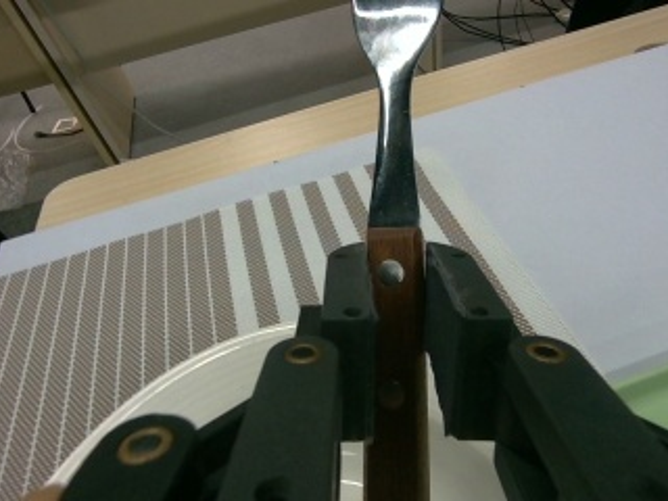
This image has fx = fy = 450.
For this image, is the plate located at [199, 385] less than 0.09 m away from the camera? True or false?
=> False.
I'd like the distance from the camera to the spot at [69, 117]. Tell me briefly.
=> About 2.055 m from the camera.
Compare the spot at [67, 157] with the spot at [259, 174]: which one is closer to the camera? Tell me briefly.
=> Closer: the spot at [259, 174]
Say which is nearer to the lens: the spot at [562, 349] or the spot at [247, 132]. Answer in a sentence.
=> The spot at [562, 349] is nearer.
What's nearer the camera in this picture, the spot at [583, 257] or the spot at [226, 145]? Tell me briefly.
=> The spot at [583, 257], by the look of it.
